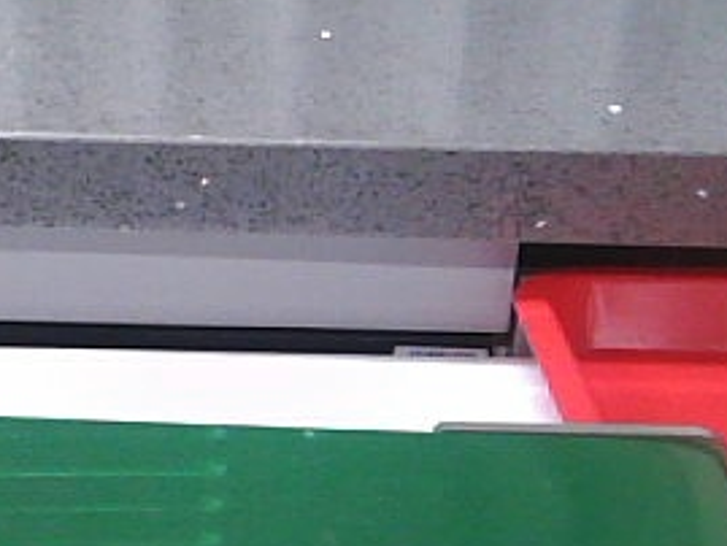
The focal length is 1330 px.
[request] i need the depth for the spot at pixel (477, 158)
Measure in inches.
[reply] 19.8 inches.
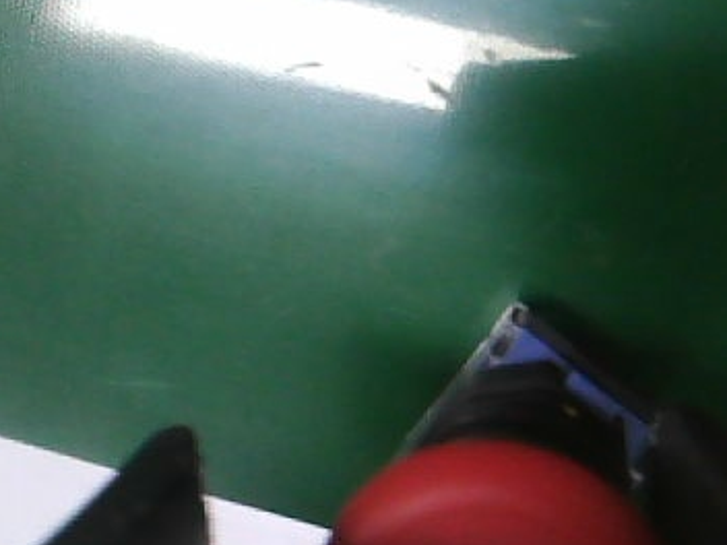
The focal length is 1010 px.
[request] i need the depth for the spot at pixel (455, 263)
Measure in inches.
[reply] 6.8 inches.
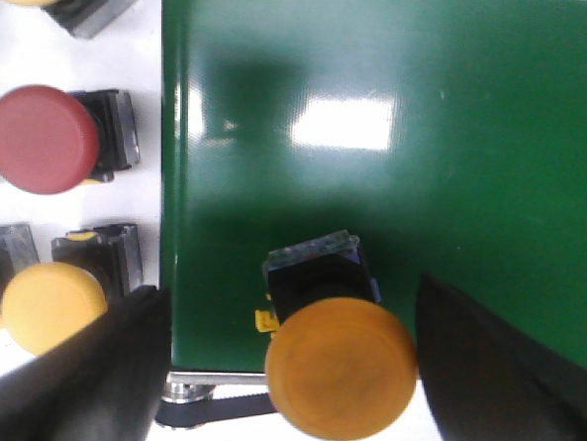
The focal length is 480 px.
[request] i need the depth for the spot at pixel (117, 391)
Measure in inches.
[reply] 3.4 inches.
